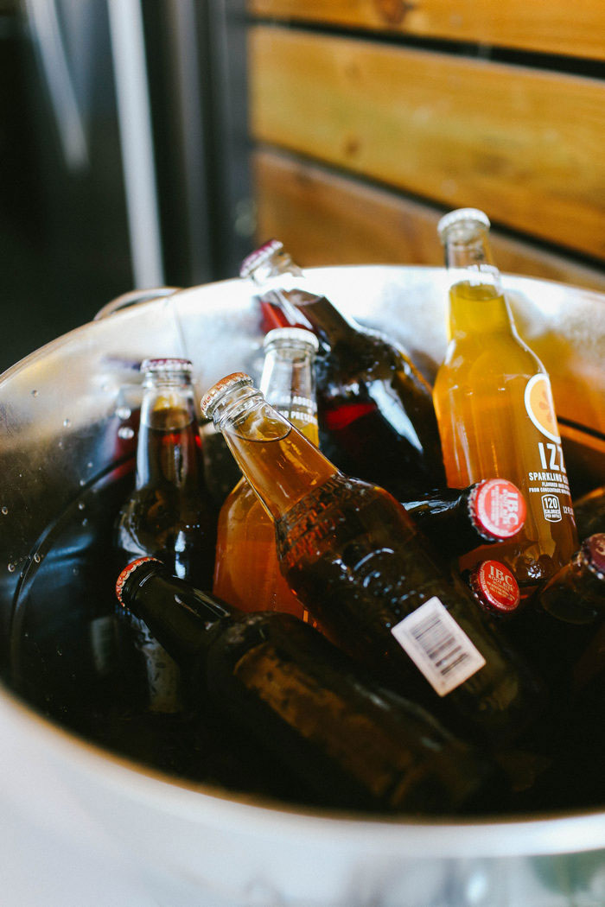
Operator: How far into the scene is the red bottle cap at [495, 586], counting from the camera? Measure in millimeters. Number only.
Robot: 551
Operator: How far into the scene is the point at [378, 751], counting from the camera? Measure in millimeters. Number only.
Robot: 455
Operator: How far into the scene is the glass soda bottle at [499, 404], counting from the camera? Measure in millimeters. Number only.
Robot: 644
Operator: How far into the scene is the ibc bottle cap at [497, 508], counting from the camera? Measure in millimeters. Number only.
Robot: 533
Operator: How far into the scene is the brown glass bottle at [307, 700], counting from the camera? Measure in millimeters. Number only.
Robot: 475
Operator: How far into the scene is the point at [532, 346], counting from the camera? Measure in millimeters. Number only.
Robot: 703
